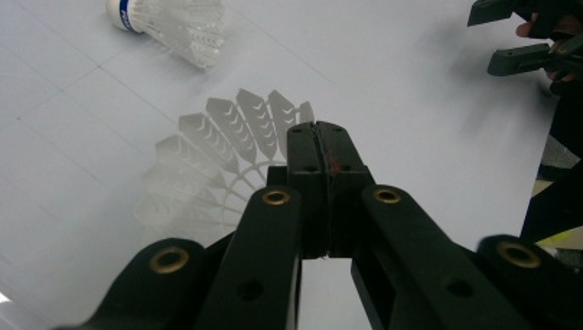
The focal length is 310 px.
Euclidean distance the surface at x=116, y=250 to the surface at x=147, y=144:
7.0 centimeters
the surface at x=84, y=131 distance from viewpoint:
20.6 centimeters
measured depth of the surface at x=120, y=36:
24.0 centimeters
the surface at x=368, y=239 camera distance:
7.6 centimeters
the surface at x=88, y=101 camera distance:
21.4 centimeters
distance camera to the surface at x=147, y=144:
21.3 centimeters
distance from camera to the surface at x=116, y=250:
18.3 centimeters
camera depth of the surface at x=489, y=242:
6.3 centimeters
